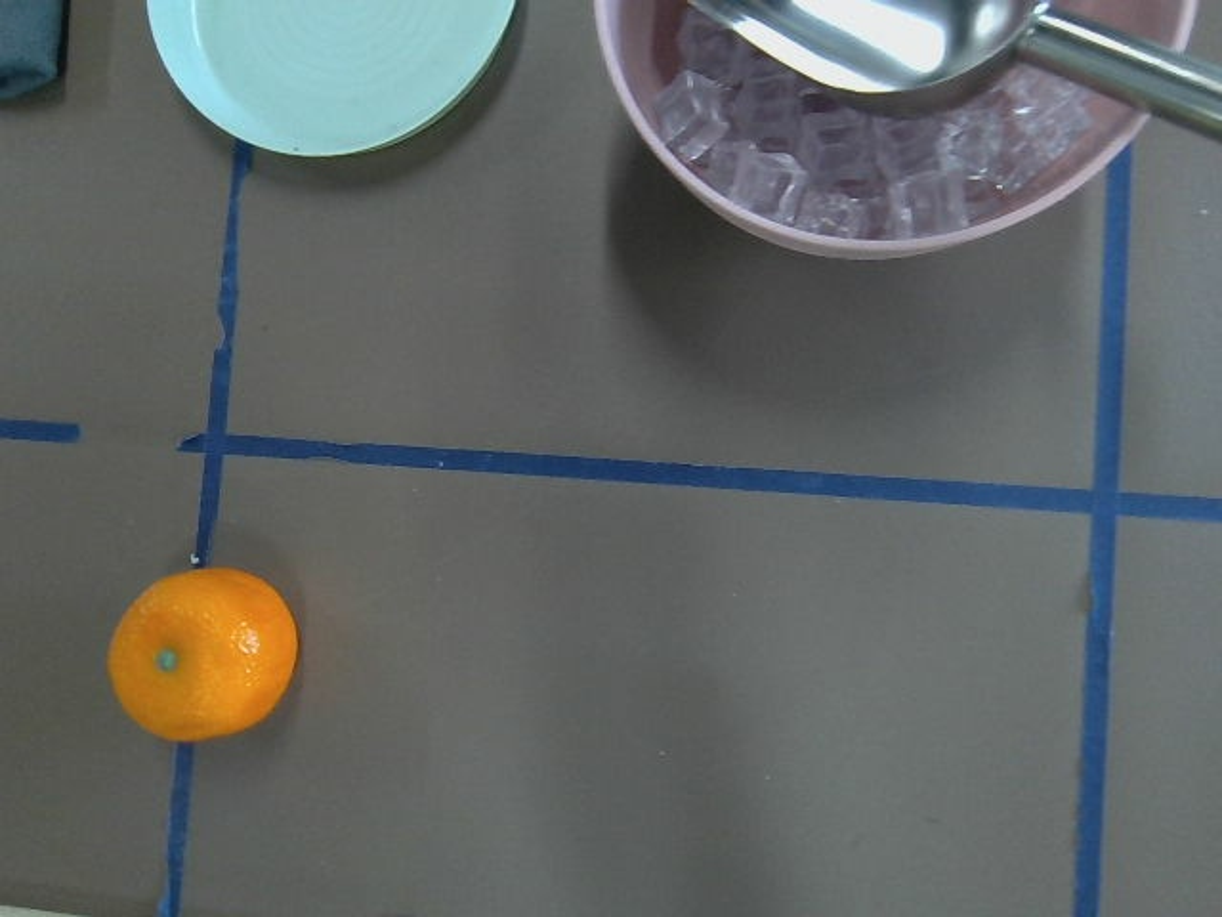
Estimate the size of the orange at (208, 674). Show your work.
True size ≈ 6.9 cm
Opposite edges: (183, 574), (223, 733)
Apparent size = sqrt((223 - 183)^2 + (733 - 574)^2) = 164 px
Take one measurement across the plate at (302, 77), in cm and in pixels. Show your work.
True size ≈ 14.8 cm
Opposite edges: (172, 78), (478, 78)
Apparent size = 478 - 172 = 306 px
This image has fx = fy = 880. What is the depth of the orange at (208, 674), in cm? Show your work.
Depth = focal length * true size / apparent size = 880 * 6.9 / 164 = 37.0 cm
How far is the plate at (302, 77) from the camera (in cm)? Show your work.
Depth = focal length * true size / apparent size = 880 * 14.8 / 306 = 42.6 cm
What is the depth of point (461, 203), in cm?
41.4
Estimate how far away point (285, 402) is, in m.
0.420
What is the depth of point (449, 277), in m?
0.413
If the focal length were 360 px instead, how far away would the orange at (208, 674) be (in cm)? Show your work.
Depth = focal length * true size / apparent size = 360 * 6.9 / 164 = 15.1 cm
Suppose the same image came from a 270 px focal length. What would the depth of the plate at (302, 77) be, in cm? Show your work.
Depth = focal length * true size / apparent size = 270 * 14.8 / 306 = 13.1 cm
